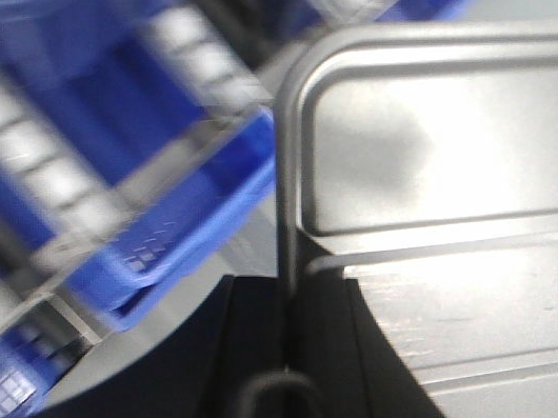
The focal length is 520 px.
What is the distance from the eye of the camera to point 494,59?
124 millimetres

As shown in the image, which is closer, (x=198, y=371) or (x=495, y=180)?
(x=198, y=371)

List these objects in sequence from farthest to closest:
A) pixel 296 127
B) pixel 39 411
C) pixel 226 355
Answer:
pixel 296 127
pixel 226 355
pixel 39 411

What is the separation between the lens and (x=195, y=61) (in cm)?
42.0

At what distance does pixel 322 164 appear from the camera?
124mm

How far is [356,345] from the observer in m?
0.086

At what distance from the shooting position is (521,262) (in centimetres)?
14.8

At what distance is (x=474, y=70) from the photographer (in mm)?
125

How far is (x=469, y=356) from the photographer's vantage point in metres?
0.158

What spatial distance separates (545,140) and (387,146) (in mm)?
44

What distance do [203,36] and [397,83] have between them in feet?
1.088

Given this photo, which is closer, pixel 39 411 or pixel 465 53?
pixel 39 411

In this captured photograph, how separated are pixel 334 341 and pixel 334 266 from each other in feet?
0.085

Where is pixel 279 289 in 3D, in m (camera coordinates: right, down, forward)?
(0.000, 0.016, 0.107)

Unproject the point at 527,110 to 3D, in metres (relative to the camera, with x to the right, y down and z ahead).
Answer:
(0.063, -0.025, 0.132)

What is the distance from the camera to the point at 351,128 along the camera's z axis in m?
0.122

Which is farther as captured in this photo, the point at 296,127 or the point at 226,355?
the point at 296,127

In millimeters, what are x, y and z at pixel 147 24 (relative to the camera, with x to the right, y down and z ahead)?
(-104, -146, 412)

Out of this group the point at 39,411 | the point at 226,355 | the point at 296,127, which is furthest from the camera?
the point at 296,127

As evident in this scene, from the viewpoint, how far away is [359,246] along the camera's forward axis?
13.2 centimetres

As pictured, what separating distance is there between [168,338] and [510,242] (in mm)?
100

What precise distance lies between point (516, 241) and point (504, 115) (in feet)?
0.119
